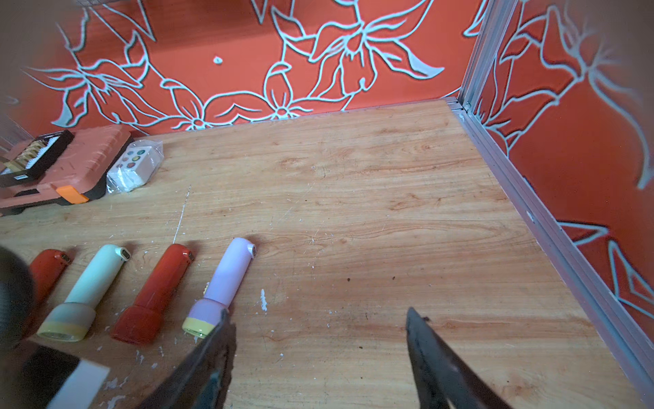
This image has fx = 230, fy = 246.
> Could you tell me whether the matte lilac flashlight at pixel 203,318 would fit into a gap 6 cm wide?
yes
